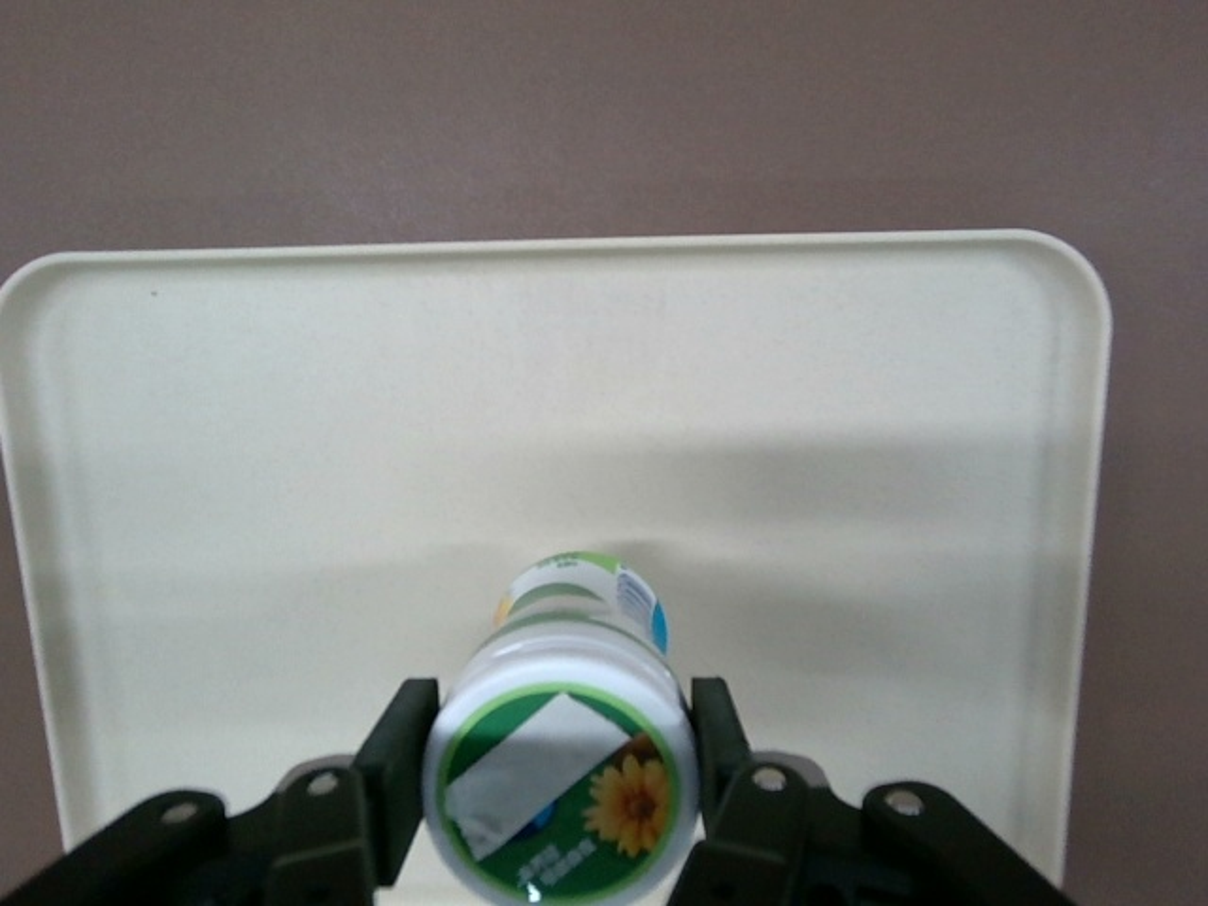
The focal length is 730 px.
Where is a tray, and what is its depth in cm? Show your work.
Position in the image: (291, 461)
Edges: (16, 520), (1087, 555)
Apparent size = √((1087 - 16)² + (555 - 520)²) = 1072 px
Real size ≈ 38.9 cm
Distance = focal length × real size / apparent size = 730 × 38.9 / 1072 = 26.5 cm
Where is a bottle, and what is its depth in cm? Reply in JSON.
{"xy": [559, 755], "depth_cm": 13.4}
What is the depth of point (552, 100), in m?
0.246
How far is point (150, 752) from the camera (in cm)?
28.6
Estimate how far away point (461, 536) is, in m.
0.268
